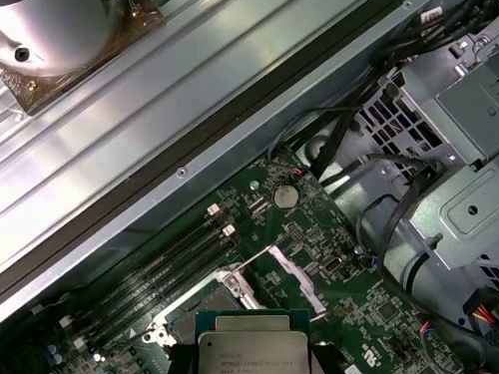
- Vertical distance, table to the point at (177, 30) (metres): 0.000
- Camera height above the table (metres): 0.350
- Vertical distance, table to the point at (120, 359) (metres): 0.021
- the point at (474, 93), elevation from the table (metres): 0.099
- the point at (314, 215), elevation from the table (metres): 0.017
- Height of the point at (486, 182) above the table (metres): 0.098
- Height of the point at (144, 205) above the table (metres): 0.168
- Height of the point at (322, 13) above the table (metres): 0.000
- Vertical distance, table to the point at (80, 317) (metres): 0.025
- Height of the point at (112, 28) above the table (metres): 0.021
